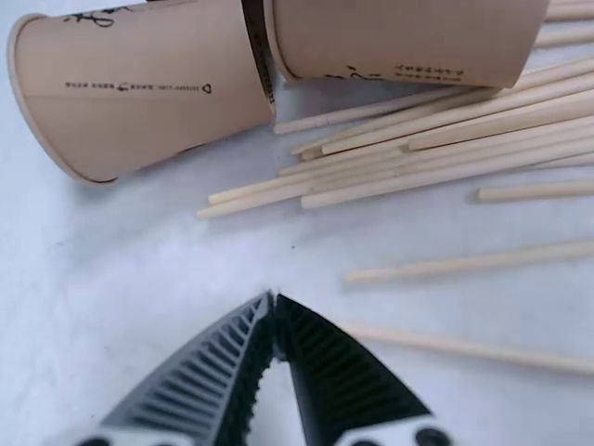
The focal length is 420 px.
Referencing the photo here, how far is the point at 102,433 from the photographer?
2.92 inches

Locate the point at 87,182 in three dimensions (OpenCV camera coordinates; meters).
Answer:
(-0.086, -0.017, 0.172)

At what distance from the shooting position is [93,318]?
0.630 feet

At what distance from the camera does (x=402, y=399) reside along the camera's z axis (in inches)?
3.45

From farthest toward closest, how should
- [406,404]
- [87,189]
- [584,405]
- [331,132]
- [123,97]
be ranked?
[87,189] → [331,132] → [123,97] → [584,405] → [406,404]

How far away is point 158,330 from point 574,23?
0.697 ft

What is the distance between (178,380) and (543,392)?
0.114m

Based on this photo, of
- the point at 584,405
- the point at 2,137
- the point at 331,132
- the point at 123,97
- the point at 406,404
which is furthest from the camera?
the point at 2,137

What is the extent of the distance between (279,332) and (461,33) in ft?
0.362

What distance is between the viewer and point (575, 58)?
16.3 centimetres

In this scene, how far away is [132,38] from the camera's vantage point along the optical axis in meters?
0.146

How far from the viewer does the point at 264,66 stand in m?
0.179

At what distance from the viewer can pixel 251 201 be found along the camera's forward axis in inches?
7.14

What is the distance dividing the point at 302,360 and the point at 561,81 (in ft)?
0.476

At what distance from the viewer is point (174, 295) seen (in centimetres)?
18.3

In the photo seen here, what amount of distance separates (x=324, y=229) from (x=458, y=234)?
0.169ft

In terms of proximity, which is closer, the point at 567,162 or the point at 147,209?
the point at 567,162

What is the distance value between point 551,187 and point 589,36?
0.215 feet

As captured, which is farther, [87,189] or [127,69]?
[87,189]

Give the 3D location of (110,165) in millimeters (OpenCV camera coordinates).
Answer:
(-75, -23, 169)

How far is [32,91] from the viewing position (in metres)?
0.143

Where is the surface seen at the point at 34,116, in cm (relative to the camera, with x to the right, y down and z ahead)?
(-9.1, -3.7, 14.6)
